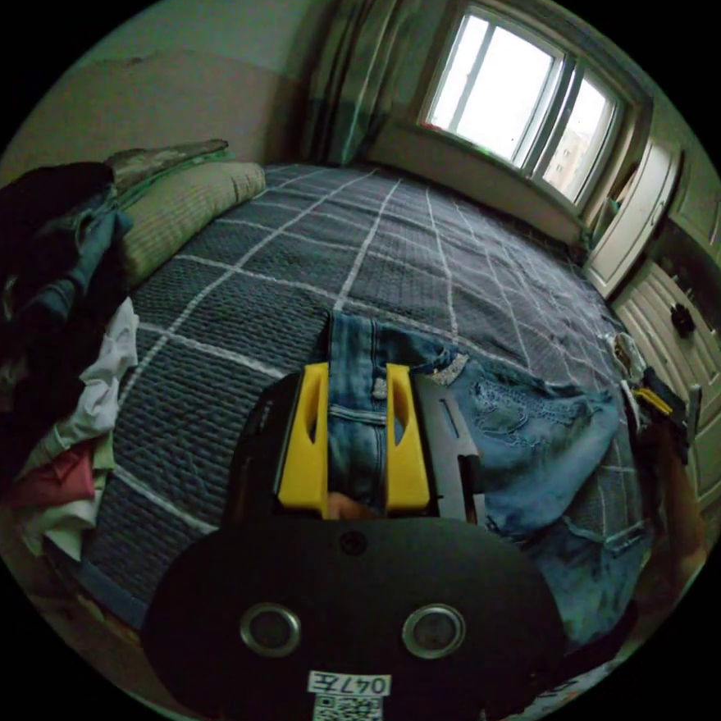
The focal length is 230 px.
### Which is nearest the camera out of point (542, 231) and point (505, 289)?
point (505, 289)

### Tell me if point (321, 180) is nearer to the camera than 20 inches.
nope

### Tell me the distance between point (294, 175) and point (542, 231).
94.3 inches

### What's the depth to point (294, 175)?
39.7 inches

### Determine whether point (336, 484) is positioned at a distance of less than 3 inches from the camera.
nope

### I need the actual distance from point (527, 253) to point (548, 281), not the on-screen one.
15.5 inches

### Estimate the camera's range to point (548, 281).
41.9 inches

